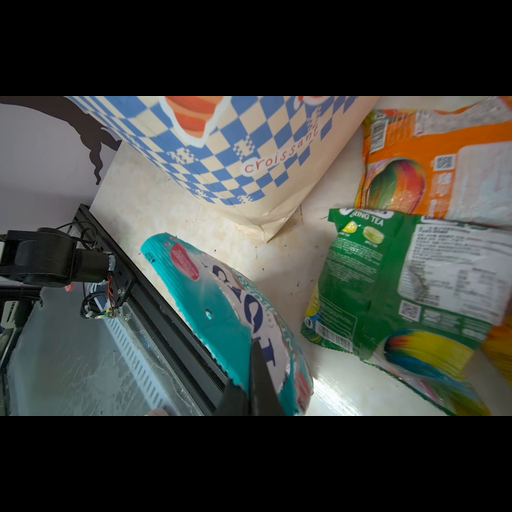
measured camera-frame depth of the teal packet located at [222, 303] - 8.8 centimeters
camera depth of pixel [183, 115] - 8.8 centimeters
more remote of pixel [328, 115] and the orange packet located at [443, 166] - the orange packet located at [443, 166]
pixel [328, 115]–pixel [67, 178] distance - 73.1 centimeters
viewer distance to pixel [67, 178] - 53.0 centimeters
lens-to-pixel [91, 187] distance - 58.2 centimeters
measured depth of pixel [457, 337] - 12.0 centimeters
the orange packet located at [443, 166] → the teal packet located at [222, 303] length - 20.8 centimeters
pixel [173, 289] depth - 8.1 centimeters
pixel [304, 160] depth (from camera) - 14.3 centimeters
